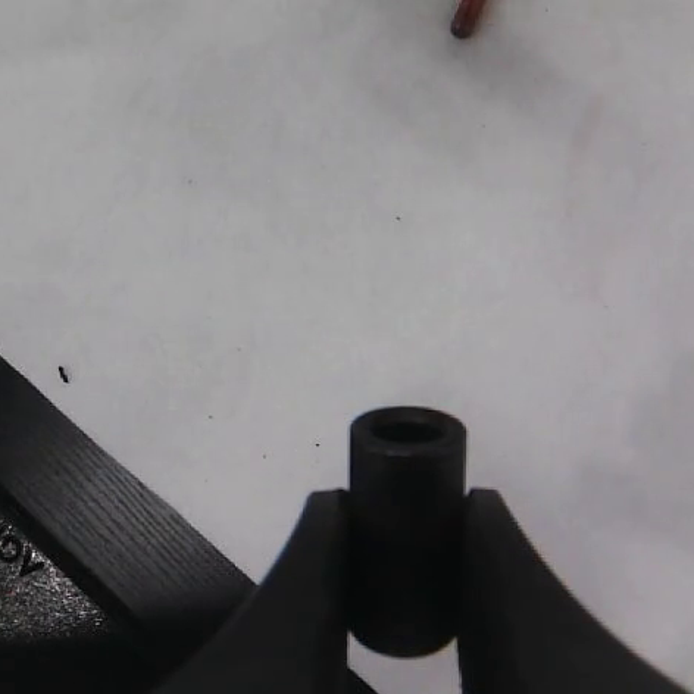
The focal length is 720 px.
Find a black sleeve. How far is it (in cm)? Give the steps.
Pixel: (406, 515)
Endpoints: (408, 406), (408, 657)
Size in pixels = 657 - 406 = 251 px
True size ≈ 3.8 cm
Distance = focal length × true size / size in pixels = 720 × 3.8 / 251 = 10.9 cm
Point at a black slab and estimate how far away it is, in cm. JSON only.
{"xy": [55, 515], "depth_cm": 31.9}
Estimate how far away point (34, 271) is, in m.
0.34
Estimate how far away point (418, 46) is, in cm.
33.5
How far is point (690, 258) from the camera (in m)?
0.31
